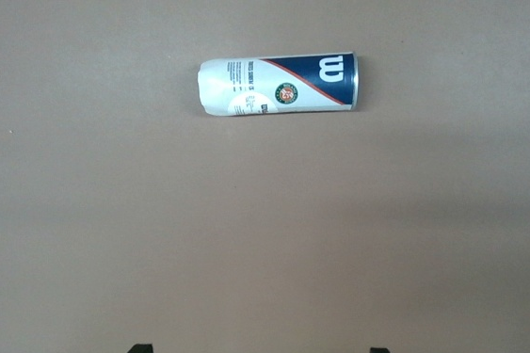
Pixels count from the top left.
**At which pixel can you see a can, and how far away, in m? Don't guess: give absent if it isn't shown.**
<278, 85>, 0.474 m

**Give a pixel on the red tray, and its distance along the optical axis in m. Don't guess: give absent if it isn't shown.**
absent

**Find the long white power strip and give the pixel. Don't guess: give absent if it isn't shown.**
absent

